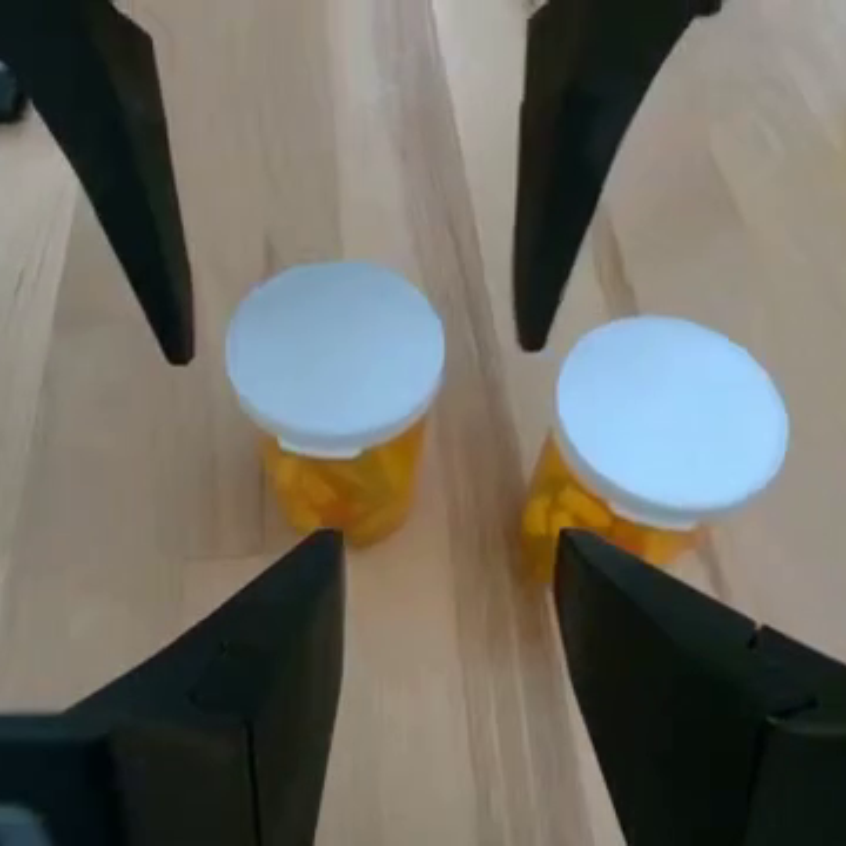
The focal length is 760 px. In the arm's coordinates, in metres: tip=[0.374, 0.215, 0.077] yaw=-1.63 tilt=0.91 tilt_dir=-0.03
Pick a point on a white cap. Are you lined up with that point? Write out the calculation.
White cap: at (337, 330)
Spot straight below the gripper: (433, 693)
Gap right in the image: about -0.019 m
Gap up in the image: about 0.059 m
Image right, in the arm's axes = (cos(yaw), sin(yaw)) = (cos(-1.63), sin(-1.63)) = (-0.059, -0.998)
Image up, in the arm's axes = (-sin(yaw), cos(yaw)) = (0.998, -0.059)
Move = gap right * image right + gap up * image up = -0.019 * (-0.059, -0.998) + 0.059 * (0.998, -0.059) = (0.060, 0.015) m
Goal = tip + move = (0.374, 0.215) + (0.060, 0.015) = (0.434, 0.230) m
Distance to move = sqrt(0.060^2 + 0.015^2) = 0.062 m
Lined up (within 0.02 m)? 0.062 >= 0.02, so no
